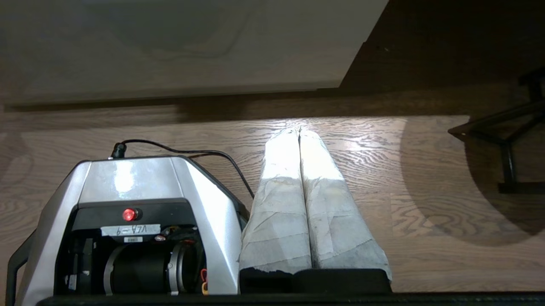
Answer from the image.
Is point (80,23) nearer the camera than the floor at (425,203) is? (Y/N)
Y
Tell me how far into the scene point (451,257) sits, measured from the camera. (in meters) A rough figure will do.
0.81
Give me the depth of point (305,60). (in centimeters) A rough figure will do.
65
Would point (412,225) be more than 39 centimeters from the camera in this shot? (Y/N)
Y
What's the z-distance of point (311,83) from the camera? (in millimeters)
782
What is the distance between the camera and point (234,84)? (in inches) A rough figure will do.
30
